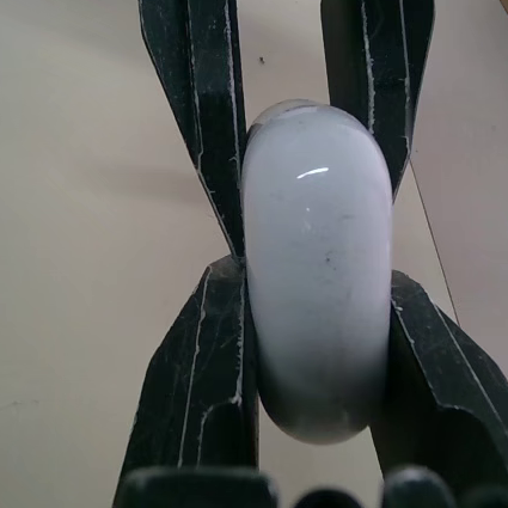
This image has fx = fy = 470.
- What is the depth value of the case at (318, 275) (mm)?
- 63 mm.
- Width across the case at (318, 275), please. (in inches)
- 0.8 in.
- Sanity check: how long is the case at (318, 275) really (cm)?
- 5.3 cm.
